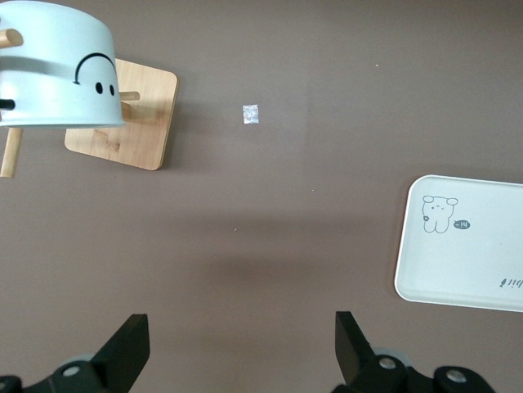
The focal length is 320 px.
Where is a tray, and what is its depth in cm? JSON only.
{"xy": [460, 258], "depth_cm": 54.1}
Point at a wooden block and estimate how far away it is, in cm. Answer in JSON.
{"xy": [135, 143], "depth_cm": 51.5}
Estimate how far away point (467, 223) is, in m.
0.53
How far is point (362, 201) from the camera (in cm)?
53.2
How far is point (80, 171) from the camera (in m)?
0.53
